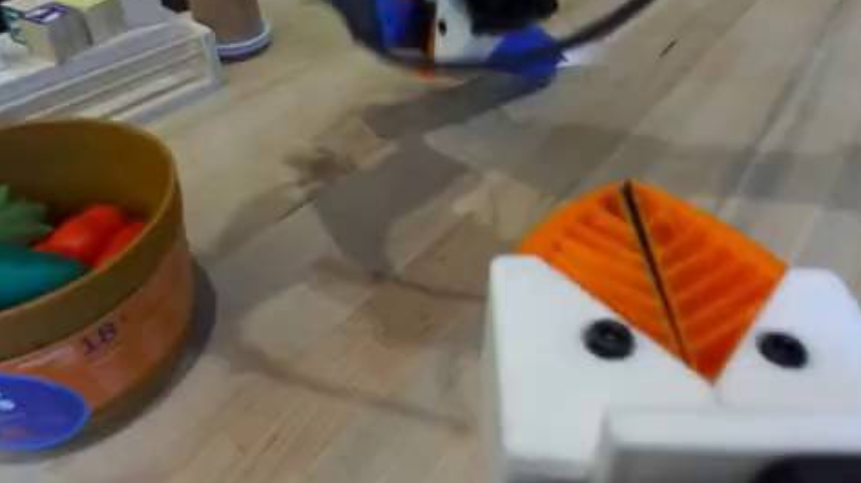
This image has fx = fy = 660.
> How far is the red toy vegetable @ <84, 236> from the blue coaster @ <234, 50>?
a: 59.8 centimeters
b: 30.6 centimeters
b
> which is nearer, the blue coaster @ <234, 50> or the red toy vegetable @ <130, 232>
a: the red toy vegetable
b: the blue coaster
a
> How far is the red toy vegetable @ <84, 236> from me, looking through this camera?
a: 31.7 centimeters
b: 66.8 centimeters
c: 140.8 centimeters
a
